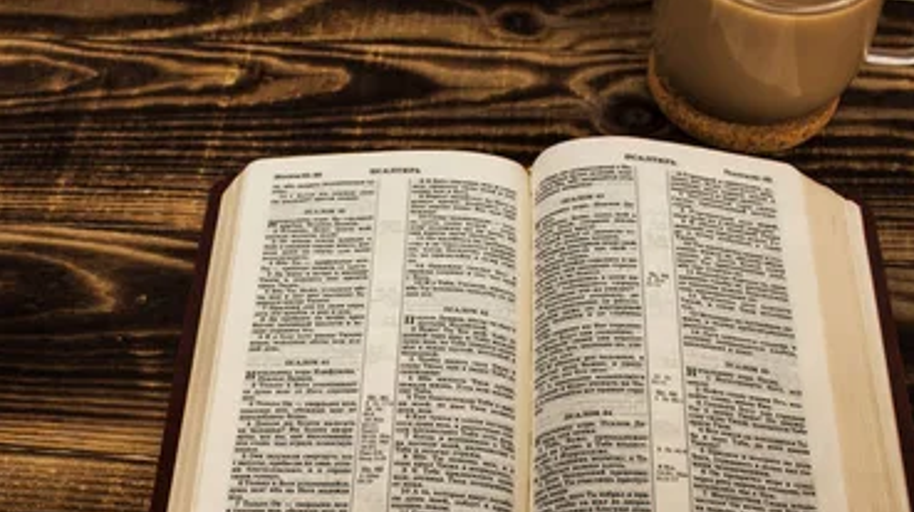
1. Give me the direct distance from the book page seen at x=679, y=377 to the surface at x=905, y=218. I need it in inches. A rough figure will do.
5 inches
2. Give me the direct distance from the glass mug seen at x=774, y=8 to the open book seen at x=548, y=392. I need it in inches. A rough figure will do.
6 inches
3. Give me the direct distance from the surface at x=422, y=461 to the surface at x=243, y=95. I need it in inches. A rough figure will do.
8 inches
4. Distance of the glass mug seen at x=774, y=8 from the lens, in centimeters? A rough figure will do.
60 centimeters
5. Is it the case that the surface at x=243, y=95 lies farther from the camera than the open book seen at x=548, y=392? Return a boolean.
true
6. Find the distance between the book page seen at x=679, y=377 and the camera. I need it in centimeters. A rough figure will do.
58 centimeters
